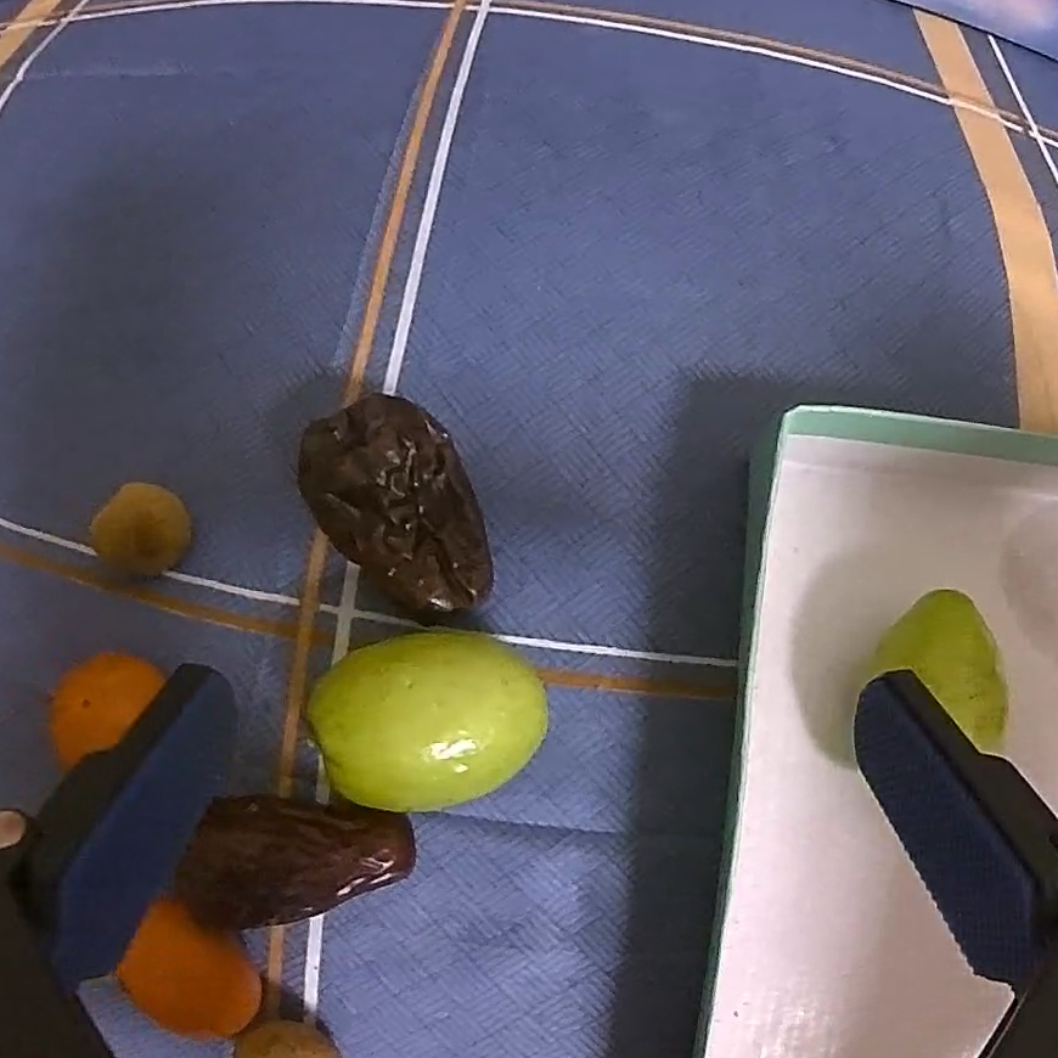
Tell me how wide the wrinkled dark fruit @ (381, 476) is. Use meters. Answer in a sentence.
Width-wise, the wrinkled dark fruit @ (381, 476) comes in at 0.035 meters.
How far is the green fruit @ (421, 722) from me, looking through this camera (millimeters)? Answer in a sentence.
Looking through the camera, the green fruit @ (421, 722) is about 141 millimeters away.
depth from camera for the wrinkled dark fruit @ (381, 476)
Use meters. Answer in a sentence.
The camera is separated from the wrinkled dark fruit @ (381, 476) by 0.162 meters.
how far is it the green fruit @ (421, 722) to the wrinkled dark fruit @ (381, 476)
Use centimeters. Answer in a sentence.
The distance separating the green fruit @ (421, 722) and the wrinkled dark fruit @ (381, 476) is roughly 5.5 centimeters.
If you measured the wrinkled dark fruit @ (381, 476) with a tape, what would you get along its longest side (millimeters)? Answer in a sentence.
The length of the wrinkled dark fruit @ (381, 476) is about 52 millimeters.
